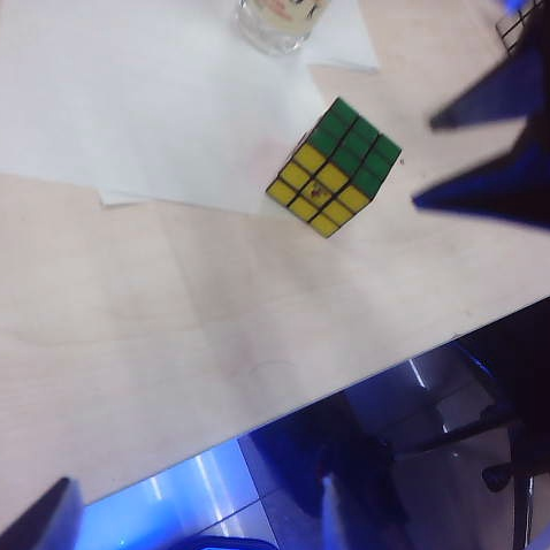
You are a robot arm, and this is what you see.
fingertip distance (the cube at (335, 172)): 26.4 centimetres
